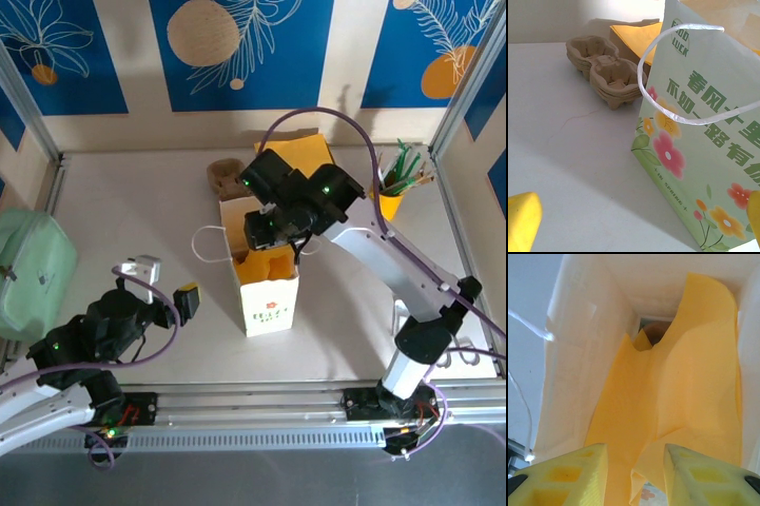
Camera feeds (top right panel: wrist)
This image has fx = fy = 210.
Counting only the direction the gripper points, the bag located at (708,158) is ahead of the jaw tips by 10.8 cm.
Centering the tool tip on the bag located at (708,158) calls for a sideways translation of 6.8 cm to the right.
